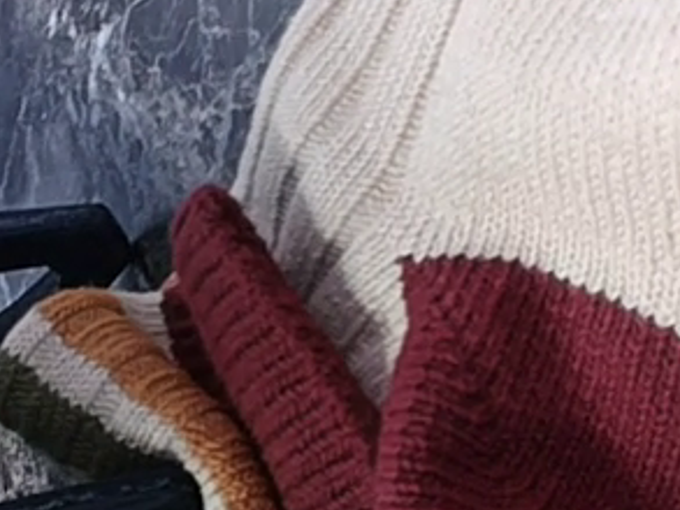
Check if pixel [142, 413] is closer to camera than pixel [525, 277]. True or false? false
Which is nearest the camera out of pixel [1, 226] and pixel [502, 439]? Tell me briefly. Pixel [502, 439] is closer to the camera.
Please tell me the depth of pixel [414, 142] as seen from the camera. Tell me briefly. 9.2 centimeters or so.
how far is it pixel [463, 508] to pixel [525, 277]
Tell me briefly. Estimated: 2.4 centimeters.
